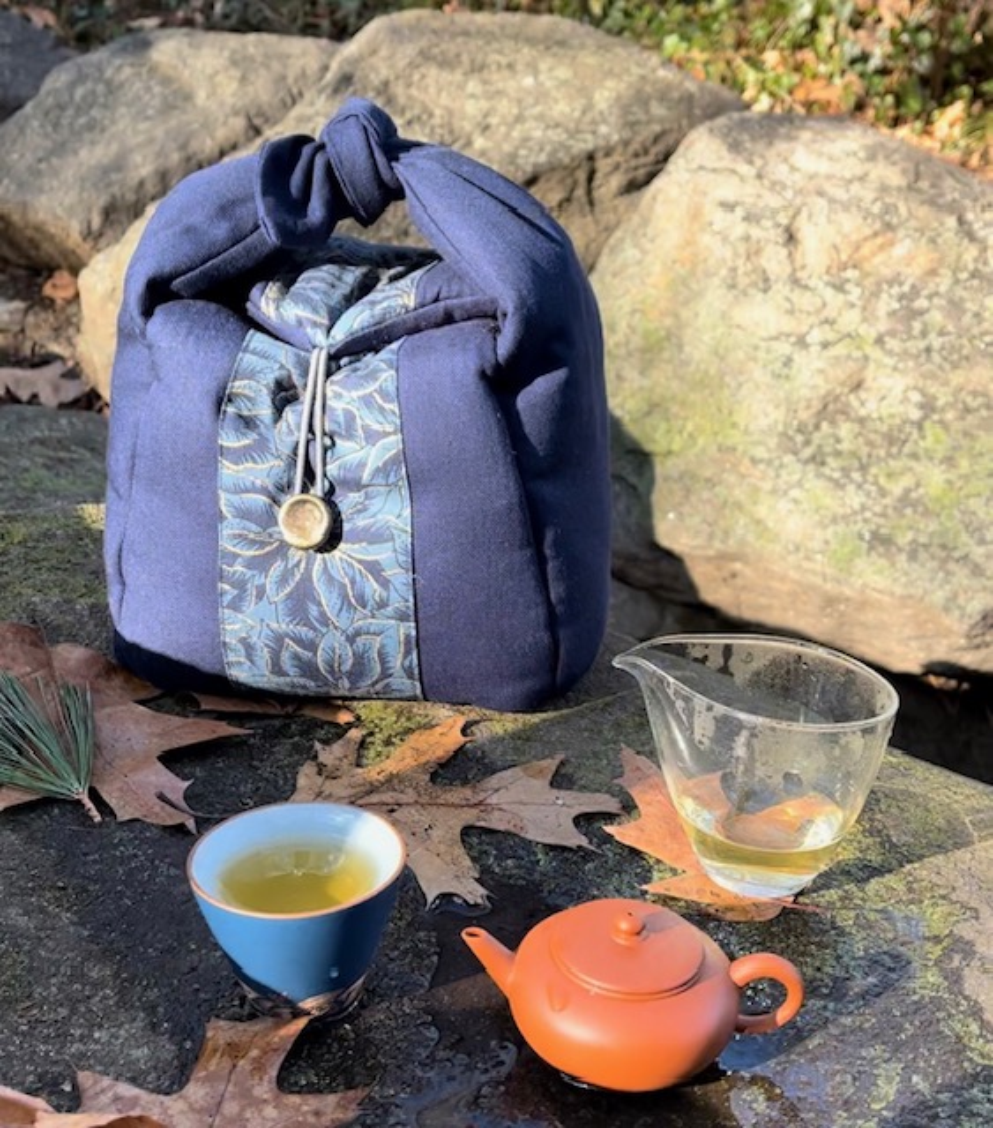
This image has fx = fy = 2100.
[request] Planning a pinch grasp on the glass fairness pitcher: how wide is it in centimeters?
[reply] 9.1
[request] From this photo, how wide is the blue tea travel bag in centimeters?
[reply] 19.6
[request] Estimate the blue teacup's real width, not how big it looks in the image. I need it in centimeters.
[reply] 6.6
